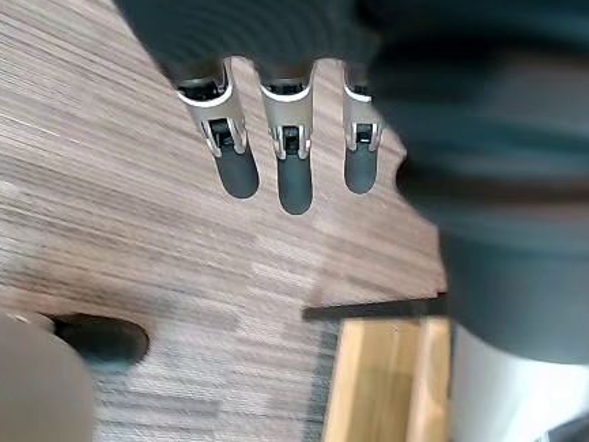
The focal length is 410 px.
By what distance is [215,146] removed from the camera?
0.15 metres

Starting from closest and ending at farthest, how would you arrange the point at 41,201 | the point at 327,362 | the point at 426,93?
1. the point at 426,93
2. the point at 41,201
3. the point at 327,362

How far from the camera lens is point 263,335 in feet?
2.09

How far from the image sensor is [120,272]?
56.8 centimetres

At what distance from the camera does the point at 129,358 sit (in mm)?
517

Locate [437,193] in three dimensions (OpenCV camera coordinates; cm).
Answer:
(2.2, -0.4, 6.2)

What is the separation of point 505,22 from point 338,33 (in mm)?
28

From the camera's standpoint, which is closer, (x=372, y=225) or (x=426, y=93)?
(x=426, y=93)

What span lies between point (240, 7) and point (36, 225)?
0.57m

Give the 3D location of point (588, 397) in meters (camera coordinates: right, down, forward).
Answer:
(0.049, 0.029, 0.063)

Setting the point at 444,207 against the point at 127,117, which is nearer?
the point at 444,207

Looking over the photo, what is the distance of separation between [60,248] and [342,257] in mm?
427

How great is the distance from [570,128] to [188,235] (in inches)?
23.78

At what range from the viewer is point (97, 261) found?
559mm

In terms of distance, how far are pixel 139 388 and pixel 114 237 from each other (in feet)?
0.68

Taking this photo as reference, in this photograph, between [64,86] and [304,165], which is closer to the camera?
[304,165]

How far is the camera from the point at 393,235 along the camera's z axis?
79.3 centimetres

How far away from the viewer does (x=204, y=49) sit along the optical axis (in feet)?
0.24

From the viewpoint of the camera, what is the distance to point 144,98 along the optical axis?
63.2 cm

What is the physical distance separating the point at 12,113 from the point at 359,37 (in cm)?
61.6

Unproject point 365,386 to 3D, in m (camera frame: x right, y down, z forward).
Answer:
(0.101, 0.237, 0.558)

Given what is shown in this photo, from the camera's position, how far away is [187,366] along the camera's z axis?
0.58m

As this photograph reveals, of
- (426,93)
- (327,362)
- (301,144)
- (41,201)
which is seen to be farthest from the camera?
(327,362)
